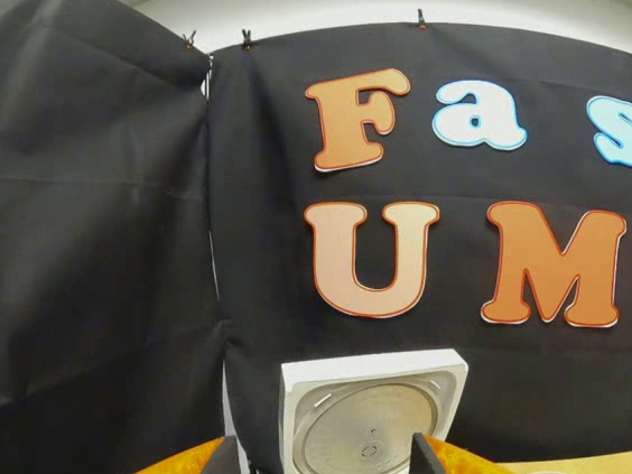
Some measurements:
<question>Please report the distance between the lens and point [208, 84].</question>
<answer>~105.3 centimeters</answer>
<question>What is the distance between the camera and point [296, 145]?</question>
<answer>~95.8 centimeters</answer>
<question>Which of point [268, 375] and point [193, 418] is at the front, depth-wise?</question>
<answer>point [193, 418]</answer>
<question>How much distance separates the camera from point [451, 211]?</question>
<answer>~79.7 centimeters</answer>
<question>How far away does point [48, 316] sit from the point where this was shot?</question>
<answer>~46.6 centimeters</answer>
